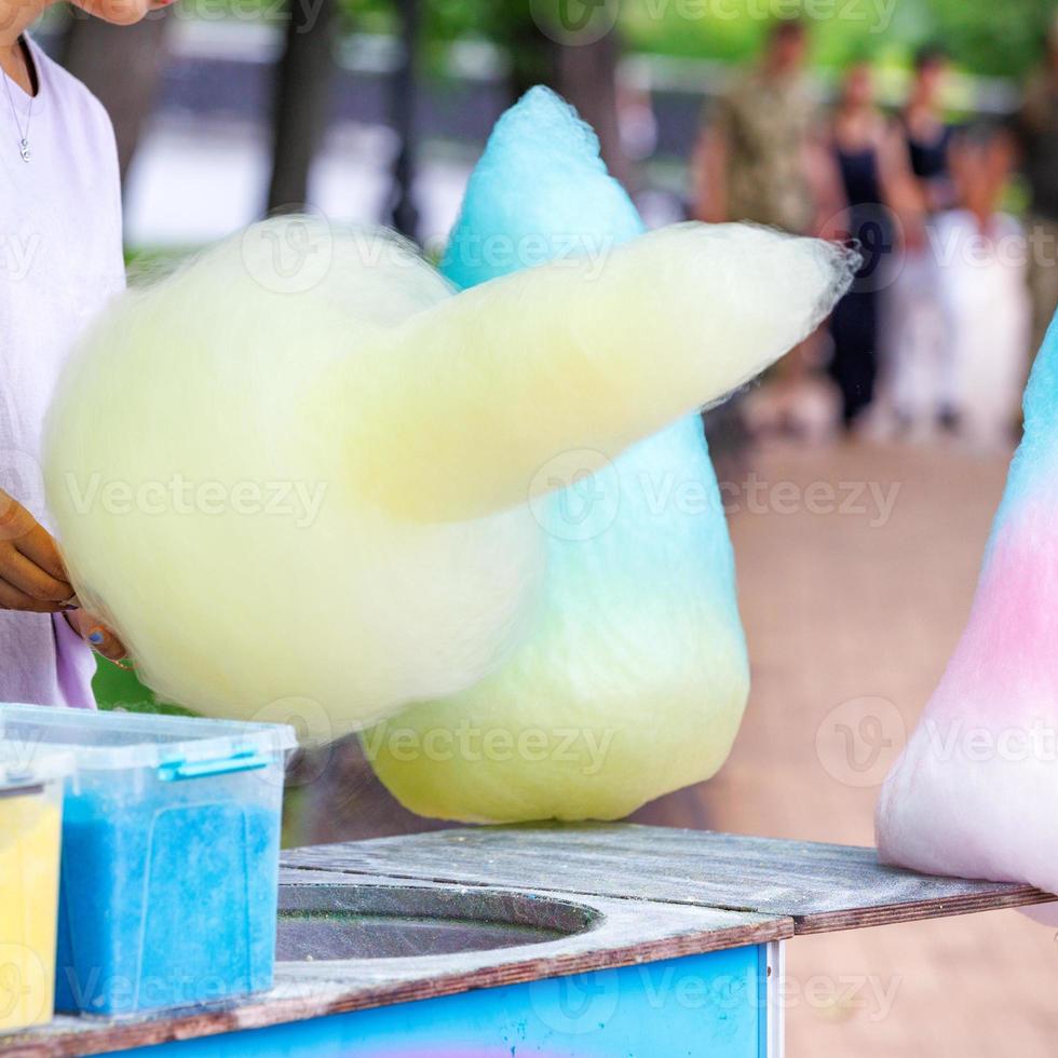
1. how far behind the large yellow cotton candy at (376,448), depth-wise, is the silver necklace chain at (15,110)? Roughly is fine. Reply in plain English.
In this image, the silver necklace chain at (15,110) is behind the large yellow cotton candy at (376,448) by roughly 26 centimeters.
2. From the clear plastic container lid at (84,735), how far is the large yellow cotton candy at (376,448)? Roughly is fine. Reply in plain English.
Measured point to point, the clear plastic container lid at (84,735) and the large yellow cotton candy at (376,448) are 21 centimeters apart.
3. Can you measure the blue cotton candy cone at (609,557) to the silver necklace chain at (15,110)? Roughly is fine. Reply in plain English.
As the crow flies, the blue cotton candy cone at (609,557) to the silver necklace chain at (15,110) is 45 centimeters.
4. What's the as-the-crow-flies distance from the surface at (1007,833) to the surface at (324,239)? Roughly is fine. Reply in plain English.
The segment joining the surface at (1007,833) and the surface at (324,239) has a length of 51 centimeters.
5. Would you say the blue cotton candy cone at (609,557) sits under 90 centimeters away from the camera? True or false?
false
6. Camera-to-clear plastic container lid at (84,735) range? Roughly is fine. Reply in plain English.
From where the picture was taken, the clear plastic container lid at (84,735) is about 141 centimeters away.
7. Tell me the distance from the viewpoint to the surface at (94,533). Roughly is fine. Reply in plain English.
The distance between the lens and the surface at (94,533) is 140 centimeters.
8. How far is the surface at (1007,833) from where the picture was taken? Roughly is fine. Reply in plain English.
The distance between the camera and the surface at (1007,833) comes out to 159 centimeters.
